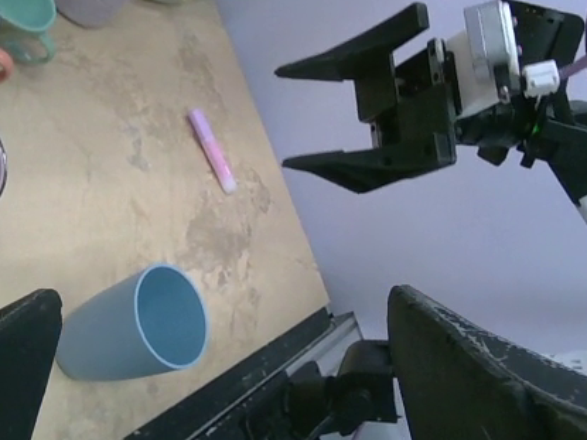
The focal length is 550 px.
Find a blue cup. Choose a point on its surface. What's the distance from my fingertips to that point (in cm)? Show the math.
Where the fingertips would meet: pixel (222, 297), depth ≈ 14.8 cm
Blue cup: pixel (102, 337), depth ≈ 39.0 cm
Ahead = object depth - fingertip depth = 39.0 - 14.8 = 24.2 cm
Right of the fingertips ≈ -9.9 cm
Down from the fingertips ≈ 7.0 cm
Straight-line distance = √(ahead² + right² + down²) = √(24.2² + (-9.9)² + 7.0²) = 27.1 cm
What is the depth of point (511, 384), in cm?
8.1
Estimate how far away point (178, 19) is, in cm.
81.6
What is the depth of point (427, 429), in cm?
11.5
